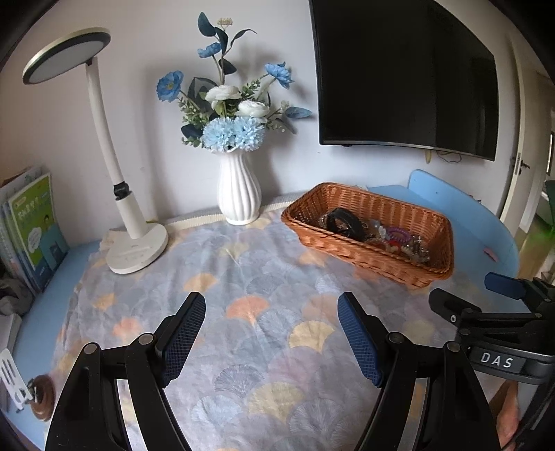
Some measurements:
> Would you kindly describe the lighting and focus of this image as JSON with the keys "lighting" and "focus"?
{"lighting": "bright indoor light", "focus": "mostly sharp"}
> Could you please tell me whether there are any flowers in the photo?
Yes, there is a bouquet of flowers in the photo.
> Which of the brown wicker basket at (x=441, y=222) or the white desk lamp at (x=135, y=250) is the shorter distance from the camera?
The brown wicker basket.
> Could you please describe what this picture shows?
A robot's black gripper is held in front of a table with a patterned cover, on which stand a white lamp, a white vase of blue and white flowers and a brown basket of small items, with a dark screen on the wall behind.
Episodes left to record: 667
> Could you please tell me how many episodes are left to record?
There are 667 episodes left to record.
